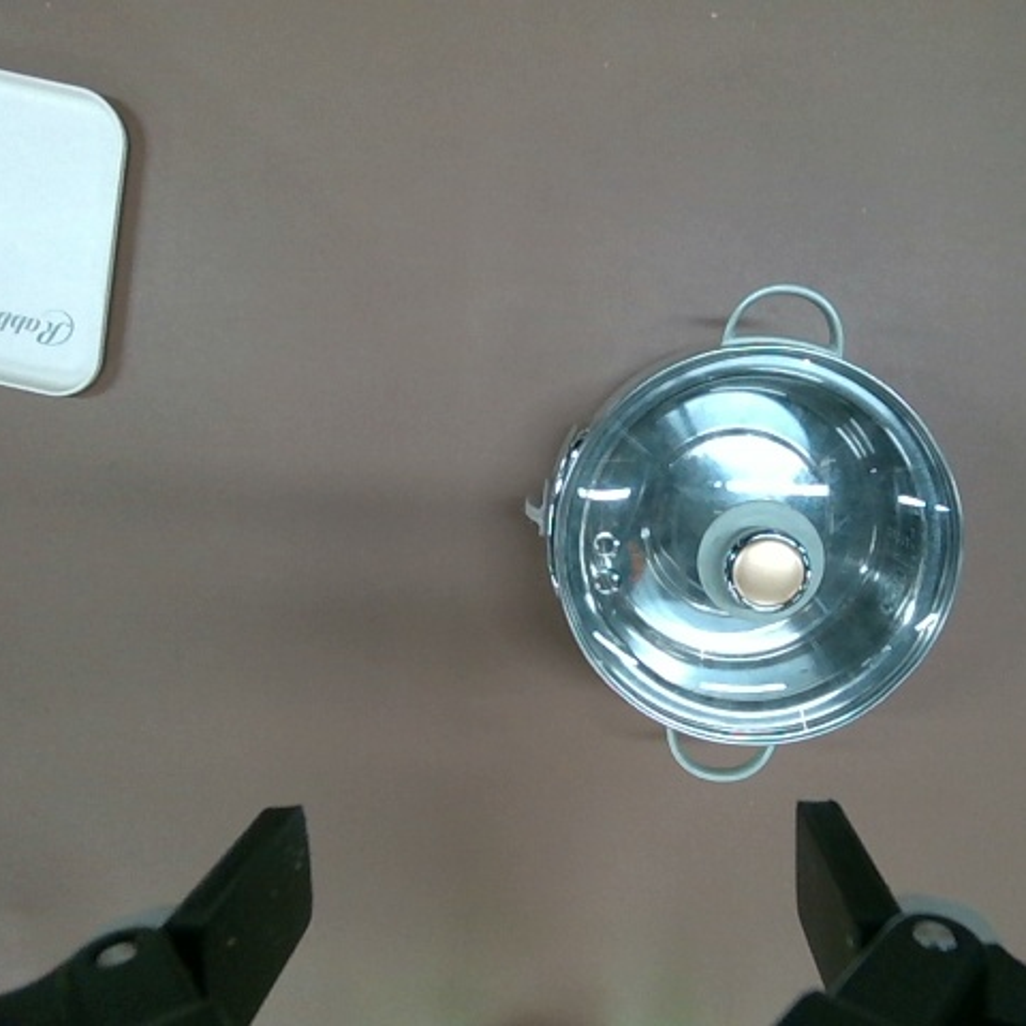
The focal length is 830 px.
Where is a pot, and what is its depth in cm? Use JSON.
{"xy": [753, 524], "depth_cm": 45.4}
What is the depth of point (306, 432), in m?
0.625
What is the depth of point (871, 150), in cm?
57.6
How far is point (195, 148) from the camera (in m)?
0.595
